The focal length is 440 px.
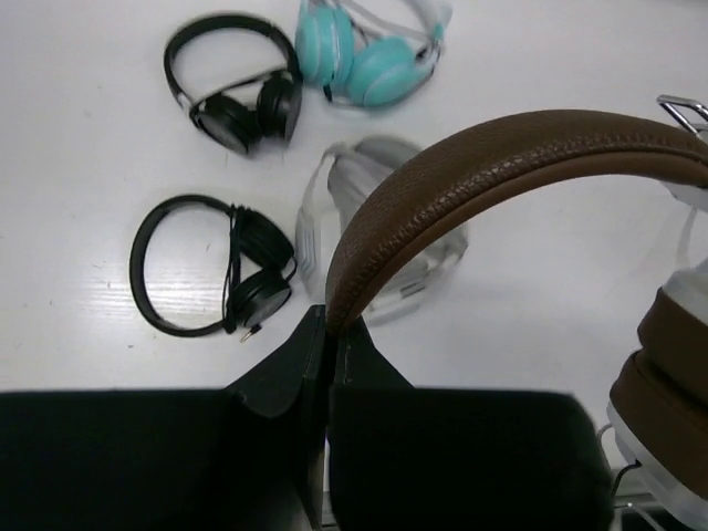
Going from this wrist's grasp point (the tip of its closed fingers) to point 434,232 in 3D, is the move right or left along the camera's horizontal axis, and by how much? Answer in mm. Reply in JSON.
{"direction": "right", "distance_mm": 25}

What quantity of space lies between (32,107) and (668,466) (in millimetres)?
599

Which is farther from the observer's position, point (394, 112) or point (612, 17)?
point (612, 17)

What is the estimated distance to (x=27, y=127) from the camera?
0.45 metres

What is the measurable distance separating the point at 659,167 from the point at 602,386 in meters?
0.57

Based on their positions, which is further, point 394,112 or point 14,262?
point 394,112

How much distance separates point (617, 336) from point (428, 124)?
0.39 meters

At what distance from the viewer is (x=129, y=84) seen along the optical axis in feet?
1.58

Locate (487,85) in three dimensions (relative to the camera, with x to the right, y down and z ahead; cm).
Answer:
(18.1, -24.9, 58.5)

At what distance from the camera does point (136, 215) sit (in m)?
0.47

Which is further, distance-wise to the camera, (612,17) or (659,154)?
(612,17)

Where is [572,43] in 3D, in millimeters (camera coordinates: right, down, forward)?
(317, -328, 625)

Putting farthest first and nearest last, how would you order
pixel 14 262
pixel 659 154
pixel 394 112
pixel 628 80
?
pixel 628 80 → pixel 394 112 → pixel 14 262 → pixel 659 154

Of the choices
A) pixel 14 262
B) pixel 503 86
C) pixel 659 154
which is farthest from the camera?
pixel 503 86

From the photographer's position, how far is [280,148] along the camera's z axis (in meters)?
0.51

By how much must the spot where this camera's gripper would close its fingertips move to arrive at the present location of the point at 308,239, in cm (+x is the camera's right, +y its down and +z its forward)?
(-3.9, -4.6, 28.2)

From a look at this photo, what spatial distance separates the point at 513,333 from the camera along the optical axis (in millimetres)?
554

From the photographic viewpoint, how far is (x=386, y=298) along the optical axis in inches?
16.59

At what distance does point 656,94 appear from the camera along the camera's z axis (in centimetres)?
65.0

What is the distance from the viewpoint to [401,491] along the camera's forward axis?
3.0 cm

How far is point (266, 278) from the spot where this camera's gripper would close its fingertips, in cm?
29.9

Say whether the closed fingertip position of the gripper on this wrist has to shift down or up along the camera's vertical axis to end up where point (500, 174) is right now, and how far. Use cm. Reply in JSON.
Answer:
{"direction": "up", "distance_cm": 3.8}

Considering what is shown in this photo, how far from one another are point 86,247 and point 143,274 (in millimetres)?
64

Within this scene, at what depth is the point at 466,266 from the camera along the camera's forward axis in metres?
0.55

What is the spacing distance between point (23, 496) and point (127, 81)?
0.56 metres

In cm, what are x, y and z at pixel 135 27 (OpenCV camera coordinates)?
(-24.9, -27.6, 49.0)

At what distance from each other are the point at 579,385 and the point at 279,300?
40.8 cm
